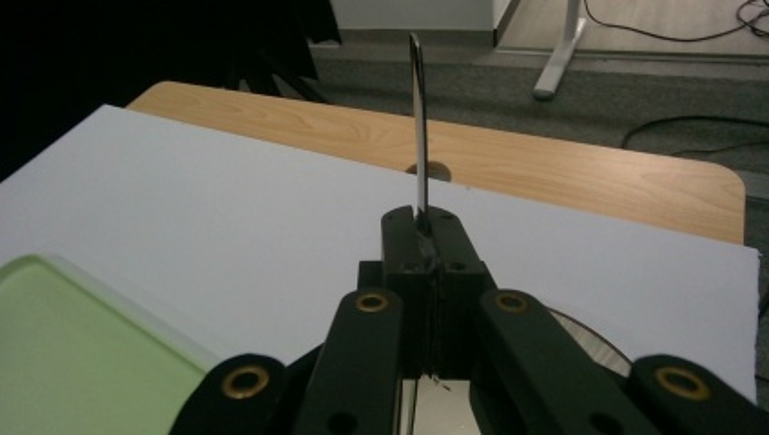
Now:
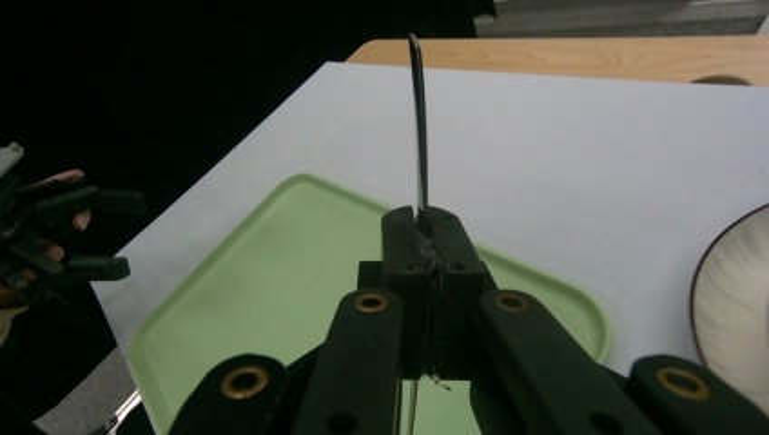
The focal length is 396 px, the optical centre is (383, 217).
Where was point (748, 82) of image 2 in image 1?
[449, 170]
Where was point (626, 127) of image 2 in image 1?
[347, 213]
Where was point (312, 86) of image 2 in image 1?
[80, 134]
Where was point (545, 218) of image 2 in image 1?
[261, 312]
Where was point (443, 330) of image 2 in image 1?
on the gripper
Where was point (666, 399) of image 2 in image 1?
on the gripper
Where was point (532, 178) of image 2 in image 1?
[260, 266]
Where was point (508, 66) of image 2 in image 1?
[280, 129]
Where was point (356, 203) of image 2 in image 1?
[86, 293]
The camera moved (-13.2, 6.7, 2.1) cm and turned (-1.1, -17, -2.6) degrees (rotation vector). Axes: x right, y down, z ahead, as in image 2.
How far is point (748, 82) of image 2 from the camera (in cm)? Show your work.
Match in image 1: (449, 170)
Lens distortion: small
Corrected for the turn = (449, 170) rotated by (1.1, 17, 2.6) degrees = (583, 163)
Disparity in x = 583 - 748 = -165 px
Pixels from centre = 583 - 383 = 200 px
Depth = (focal length · move right - pixels from centre · move ahead) / disparity = (396 · (-13.2) - 200 · 2.1) / (-165) = (-5227.2 - 420) / (-165) = -5647.2 / (-165) = 34.2 cm
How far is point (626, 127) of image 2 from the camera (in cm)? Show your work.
Match in image 1: (347, 213)
Lens distortion: small
Corrected for the turn = (347, 213) rotated by (1.1, 17, 2.6) degrees = (466, 206)
Disparity in x = 466 - 626 = -160 px
Pixels from centre = 466 - 383 = 83 px
Depth = (focal length · move right - pixels from centre · move ahead) / disparity = (396 · (-13.2) - 83 · 2.1) / (-160) = (-5227.2 - 174.3) / (-160) = -5401.5 / (-160) = 33.8 cm
